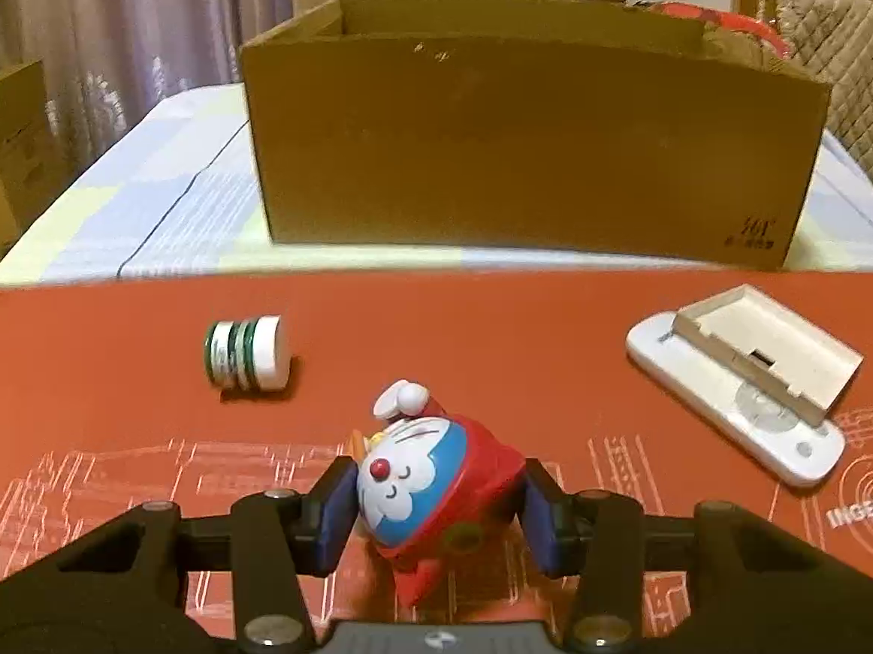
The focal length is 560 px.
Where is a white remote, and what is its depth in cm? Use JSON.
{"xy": [802, 453], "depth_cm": 19.1}
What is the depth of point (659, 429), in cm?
22.5
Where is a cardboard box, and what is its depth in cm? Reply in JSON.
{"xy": [406, 118], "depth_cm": 28.1}
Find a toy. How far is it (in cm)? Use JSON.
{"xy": [439, 484], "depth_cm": 13.2}
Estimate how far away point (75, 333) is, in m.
0.278
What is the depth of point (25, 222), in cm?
88.6
